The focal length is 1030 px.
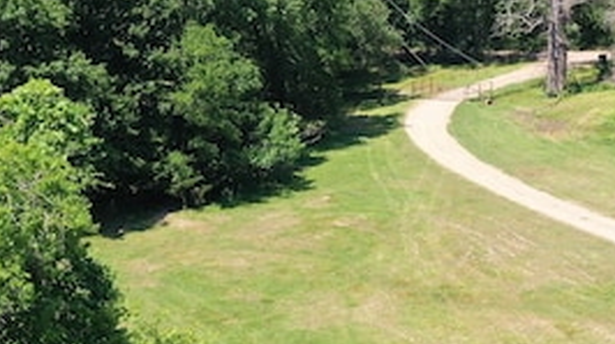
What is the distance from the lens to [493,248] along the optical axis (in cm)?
4186

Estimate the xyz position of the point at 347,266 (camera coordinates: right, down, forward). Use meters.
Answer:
(1.63, 3.73, 41.36)

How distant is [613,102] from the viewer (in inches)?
2521

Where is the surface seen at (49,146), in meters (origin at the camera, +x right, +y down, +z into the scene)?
(-5.52, -0.57, 22.53)

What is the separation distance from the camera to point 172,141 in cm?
4982

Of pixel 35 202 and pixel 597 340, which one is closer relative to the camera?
pixel 35 202

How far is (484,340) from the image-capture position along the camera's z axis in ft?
112

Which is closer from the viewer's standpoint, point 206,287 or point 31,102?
point 31,102

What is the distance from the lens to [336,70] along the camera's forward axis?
69539mm

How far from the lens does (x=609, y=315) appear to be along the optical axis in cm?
3520

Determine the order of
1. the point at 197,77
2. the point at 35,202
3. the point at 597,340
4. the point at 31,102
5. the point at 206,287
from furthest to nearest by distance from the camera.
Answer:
the point at 197,77, the point at 206,287, the point at 597,340, the point at 31,102, the point at 35,202

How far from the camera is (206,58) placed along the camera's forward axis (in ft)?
162

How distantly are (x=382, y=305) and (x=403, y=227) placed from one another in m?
8.44

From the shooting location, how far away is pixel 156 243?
150 ft

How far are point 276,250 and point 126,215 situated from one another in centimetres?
1003

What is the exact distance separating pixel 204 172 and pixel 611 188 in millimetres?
19634

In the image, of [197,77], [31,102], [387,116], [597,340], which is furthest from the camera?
[387,116]

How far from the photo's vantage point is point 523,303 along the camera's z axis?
3659 centimetres

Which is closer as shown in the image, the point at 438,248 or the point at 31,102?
the point at 31,102

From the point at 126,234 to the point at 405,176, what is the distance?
47.4ft

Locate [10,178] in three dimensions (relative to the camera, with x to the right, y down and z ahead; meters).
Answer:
(-5.52, 0.10, 19.64)

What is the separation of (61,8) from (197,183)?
36.3 ft

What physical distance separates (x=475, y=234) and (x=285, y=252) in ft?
26.3
